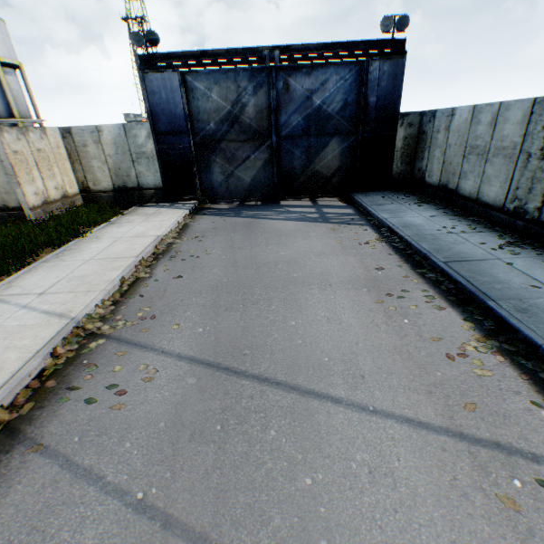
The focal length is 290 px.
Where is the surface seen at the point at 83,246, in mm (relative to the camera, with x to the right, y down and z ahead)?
(-5971, -808, 9178)

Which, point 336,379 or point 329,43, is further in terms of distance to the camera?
point 329,43

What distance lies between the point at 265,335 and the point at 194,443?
208 cm

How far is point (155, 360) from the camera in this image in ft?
15.3

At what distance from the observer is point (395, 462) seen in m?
3.10

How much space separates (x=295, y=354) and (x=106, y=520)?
113 inches

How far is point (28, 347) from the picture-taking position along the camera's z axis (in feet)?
15.8

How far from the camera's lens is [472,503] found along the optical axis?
2732 millimetres

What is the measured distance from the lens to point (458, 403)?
3.69m

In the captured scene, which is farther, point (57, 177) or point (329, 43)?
point (57, 177)

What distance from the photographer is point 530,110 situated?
24.5 feet

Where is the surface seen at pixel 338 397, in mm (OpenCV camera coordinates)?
(874, 1665, 3856)

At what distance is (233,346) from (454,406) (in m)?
3.21

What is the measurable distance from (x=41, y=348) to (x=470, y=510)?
6.05 metres

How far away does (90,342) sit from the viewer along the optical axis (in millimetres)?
5163

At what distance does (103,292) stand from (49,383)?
239 centimetres

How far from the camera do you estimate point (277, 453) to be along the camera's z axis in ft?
10.7

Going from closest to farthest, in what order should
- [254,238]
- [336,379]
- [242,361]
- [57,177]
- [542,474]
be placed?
[542,474] → [336,379] → [242,361] → [254,238] → [57,177]

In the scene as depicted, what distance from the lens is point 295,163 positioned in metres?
13.8

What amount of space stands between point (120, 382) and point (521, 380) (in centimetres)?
564

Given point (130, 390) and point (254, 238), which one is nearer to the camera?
point (130, 390)

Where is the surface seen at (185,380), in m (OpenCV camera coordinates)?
(-1.27, 1.59, 4.26)

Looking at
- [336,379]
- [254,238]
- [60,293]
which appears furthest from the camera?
[254,238]
